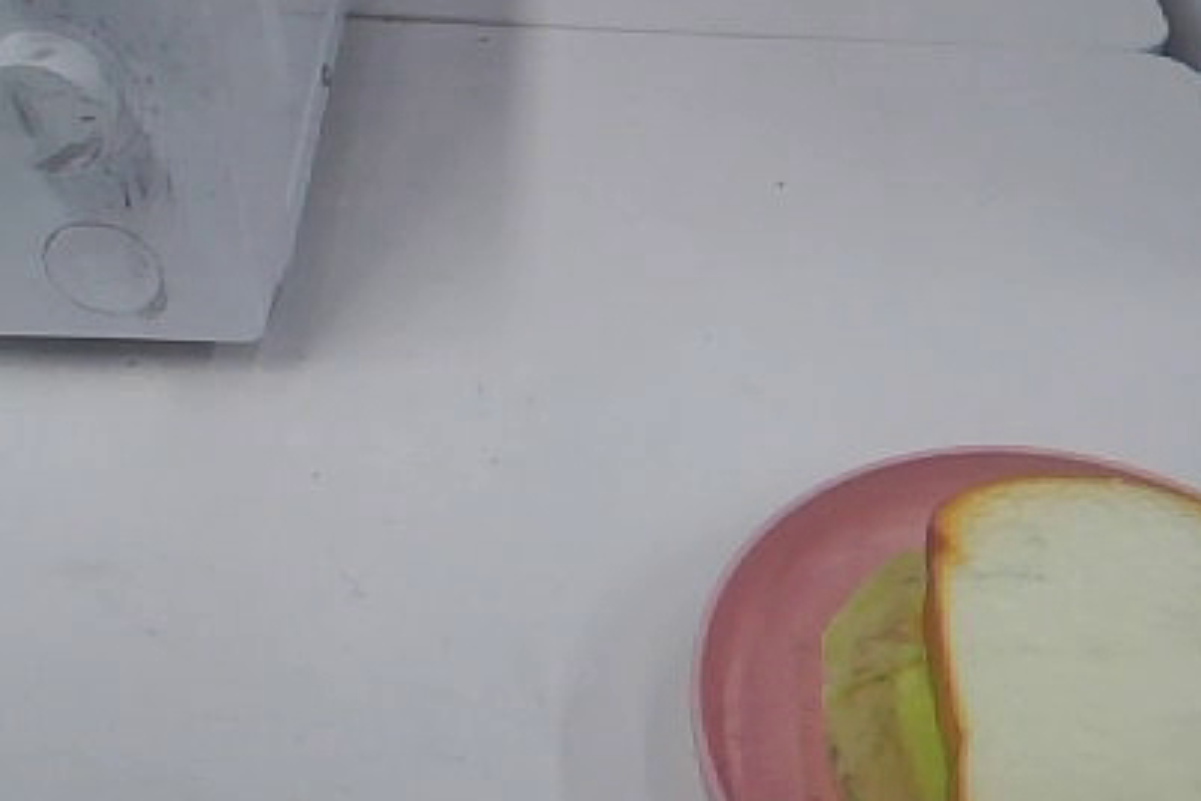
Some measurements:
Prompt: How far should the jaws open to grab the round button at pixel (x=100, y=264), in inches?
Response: approximately 1.4 inches

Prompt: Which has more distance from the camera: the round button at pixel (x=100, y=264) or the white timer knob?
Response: the round button

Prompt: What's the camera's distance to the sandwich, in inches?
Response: approximately 15.3 inches

